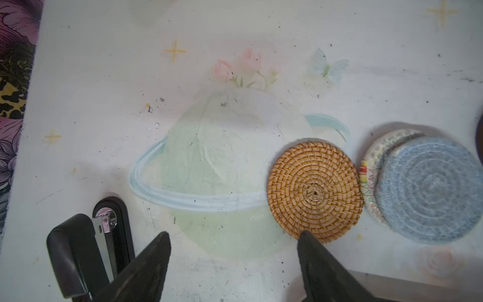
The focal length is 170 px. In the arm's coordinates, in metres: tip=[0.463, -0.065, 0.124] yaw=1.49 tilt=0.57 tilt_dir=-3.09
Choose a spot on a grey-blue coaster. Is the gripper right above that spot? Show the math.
Grey-blue coaster: at (430, 185)
Spot straight below the gripper: (241, 200)
Error right in the picture ≈ 0.200 m
Error up in the picture ≈ 0.018 m
Picture right, in the arm's axes = (cos(yaw), sin(yaw)) = (cos(1.49), sin(1.49)) = (0.081, 0.997)
Picture up, in the arm's axes = (-sin(yaw), cos(yaw)) = (-0.997, 0.081)
Move = error right * picture right + error up * picture up = 0.200 * (0.081, 0.997) + 0.018 * (-0.997, 0.081) = (-0.002, 0.201) m
Target = tip + move = (0.463, -0.065) + (-0.002, 0.201) = (0.461, 0.136) m
Length of the move = sqrt((-0.002)^2 + 0.201^2) = 0.201 m
Lined up (within 0.02 m)? 0.201 >= 0.02, so no
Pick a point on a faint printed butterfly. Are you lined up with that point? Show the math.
Faint printed butterfly: at (319, 68)
Spot straight below the gripper: (241, 200)
Error right in the picture ≈ 0.097 m
Error up in the picture ≈ 0.148 m
Picture right, in the arm's axes = (cos(yaw), sin(yaw)) = (cos(1.49), sin(1.49)) = (0.081, 0.997)
Picture up, in the arm's axes = (-sin(yaw), cos(yaw)) = (-0.997, 0.081)
Move = error right * picture right + error up * picture up = 0.097 * (0.081, 0.997) + 0.148 * (-0.997, 0.081) = (-0.140, 0.109) m
Target = tip + move = (0.463, -0.065) + (-0.140, 0.109) = (0.323, 0.044) m
Length of the move = sqrt((-0.140)^2 + 0.109^2) = 0.177 m
Lined up (within 0.02 m)? 0.177 >= 0.02, so no
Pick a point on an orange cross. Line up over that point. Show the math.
Orange cross: at (173, 50)
Spot straight below the gripper: (241, 200)
Error right in the picture ≈ -0.087 m
Error up in the picture ≈ 0.180 m
Picture right, in the arm's axes = (cos(yaw), sin(yaw)) = (cos(1.49), sin(1.49)) = (0.081, 0.997)
Picture up, in the arm's axes = (-sin(yaw), cos(yaw)) = (-0.997, 0.081)
Move = error right * picture right + error up * picture up = -0.087 * (0.081, 0.997) + 0.180 * (-0.997, 0.081) = (-0.187, -0.072) m
Target = tip + move = (0.463, -0.065) + (-0.187, -0.072) = (0.276, -0.137) m
Length of the move = sqrt((-0.187)^2 + (-0.072)^2) = 0.200 m
Lined up before moving (within 0.02 m)? 0.200 >= 0.02, so no
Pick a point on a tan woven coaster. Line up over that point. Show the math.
Tan woven coaster: at (312, 190)
Spot straight below the gripper: (241, 200)
Error right in the picture ≈ 0.082 m
Error up in the picture ≈ 0.012 m
Picture right, in the arm's axes = (cos(yaw), sin(yaw)) = (cos(1.49), sin(1.49)) = (0.081, 0.997)
Picture up, in the arm's axes = (-sin(yaw), cos(yaw)) = (-0.997, 0.081)
Move = error right * picture right + error up * picture up = 0.082 * (0.081, 0.997) + 0.012 * (-0.997, 0.081) = (-0.005, 0.083) m
Target = tip + move = (0.463, -0.065) + (-0.005, 0.083) = (0.458, 0.018) m
Length of the move = sqrt((-0.005)^2 + 0.083^2) = 0.083 m
Lined up before moving (within 0.02 m)? 0.083 >= 0.02, so no
